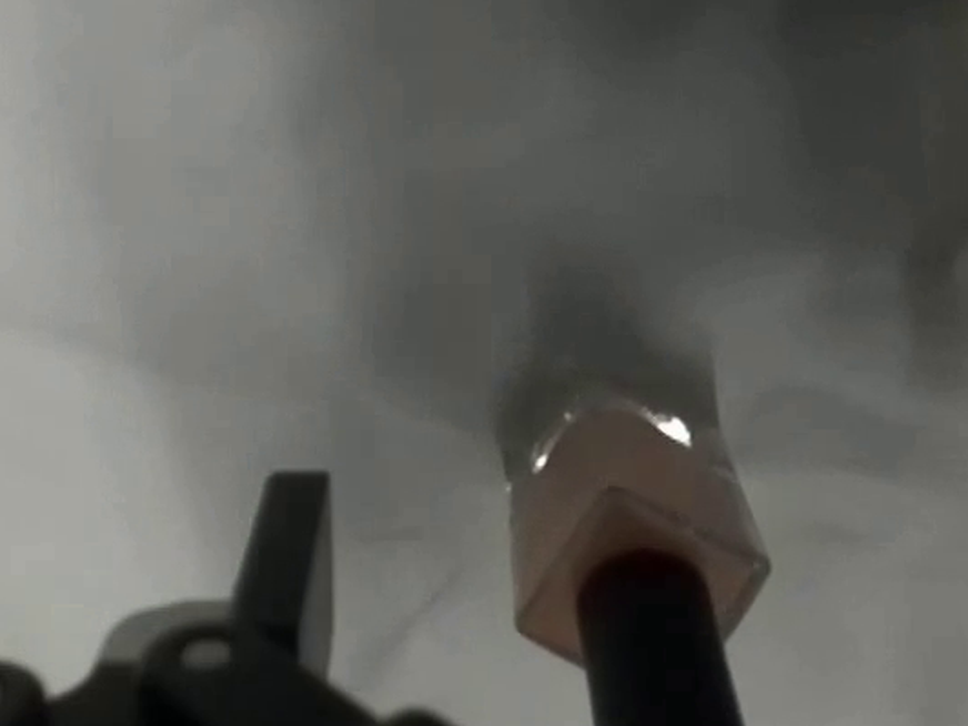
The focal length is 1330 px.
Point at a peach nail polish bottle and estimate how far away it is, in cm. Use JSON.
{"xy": [628, 534], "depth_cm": 18.0}
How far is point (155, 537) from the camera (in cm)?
22.9
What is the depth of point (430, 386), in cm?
21.4
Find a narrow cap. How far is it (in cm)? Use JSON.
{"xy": [666, 692], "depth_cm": 15.6}
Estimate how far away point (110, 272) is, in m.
0.207
